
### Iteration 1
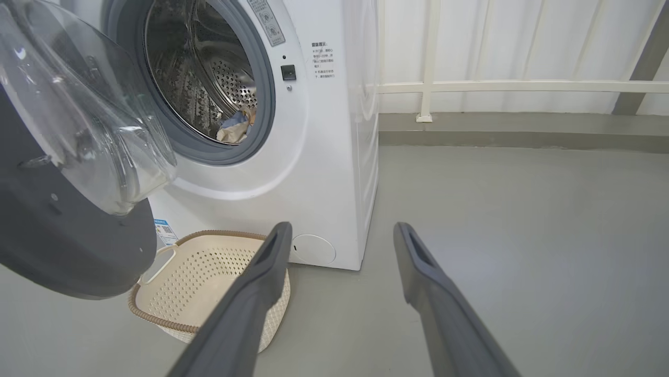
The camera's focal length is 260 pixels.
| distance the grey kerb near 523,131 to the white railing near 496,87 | 204 mm |

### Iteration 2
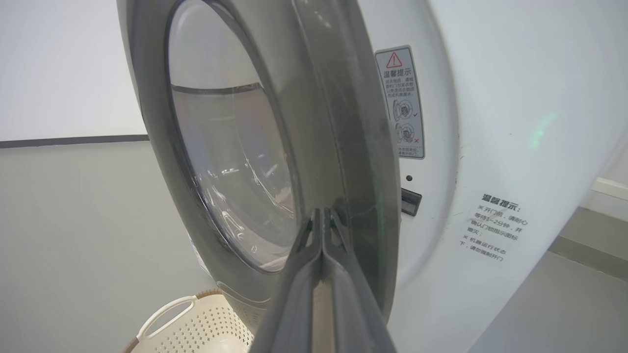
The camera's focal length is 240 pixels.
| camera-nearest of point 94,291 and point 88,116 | Point 94,291 |
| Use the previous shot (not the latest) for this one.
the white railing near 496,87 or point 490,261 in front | Point 490,261 |
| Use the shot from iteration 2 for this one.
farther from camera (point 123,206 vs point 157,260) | Point 123,206 |
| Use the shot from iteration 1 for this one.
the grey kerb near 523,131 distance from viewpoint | 1013 mm |
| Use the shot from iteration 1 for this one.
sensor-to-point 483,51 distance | 974 mm |
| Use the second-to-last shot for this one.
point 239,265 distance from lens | 606 mm |
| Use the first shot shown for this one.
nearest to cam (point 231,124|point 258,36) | Point 258,36 |
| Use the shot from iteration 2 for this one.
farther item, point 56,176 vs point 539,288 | Point 56,176 |
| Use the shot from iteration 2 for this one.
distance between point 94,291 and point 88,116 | 1034 mm |
